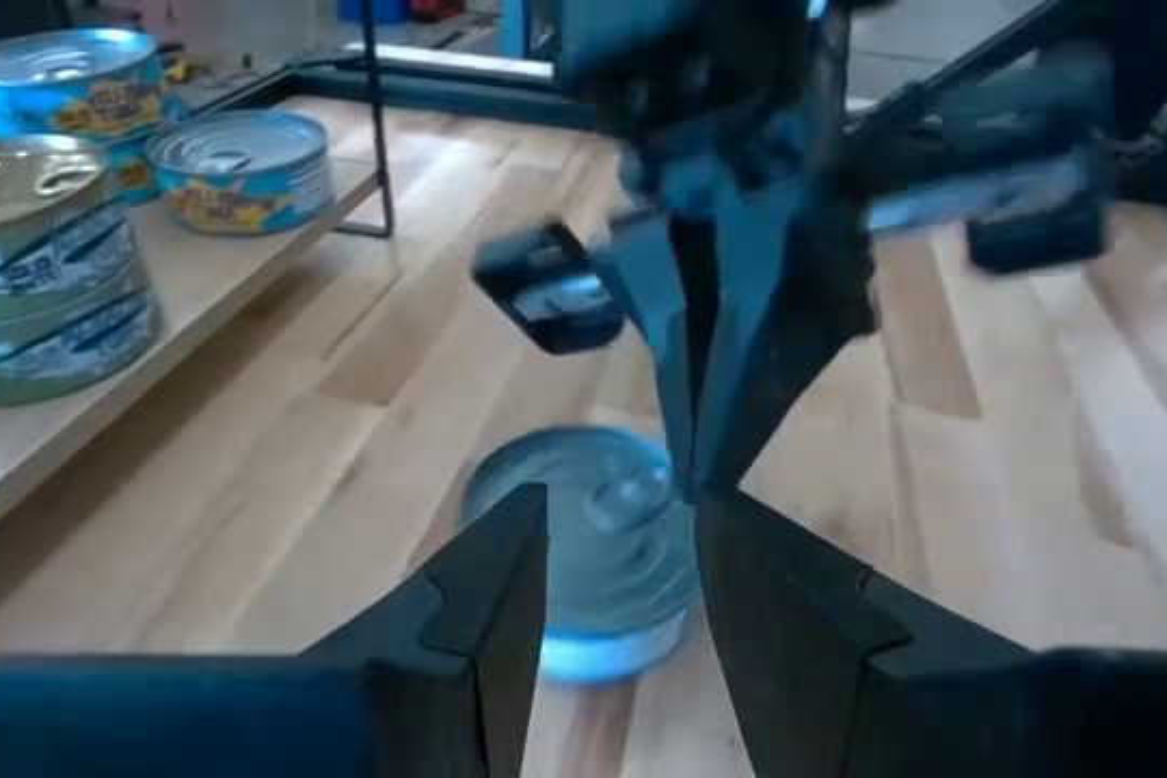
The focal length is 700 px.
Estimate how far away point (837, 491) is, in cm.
28.6
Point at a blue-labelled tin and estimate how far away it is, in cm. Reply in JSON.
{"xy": [243, 165], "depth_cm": 33.3}
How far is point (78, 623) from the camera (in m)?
0.229
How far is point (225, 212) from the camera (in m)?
0.330
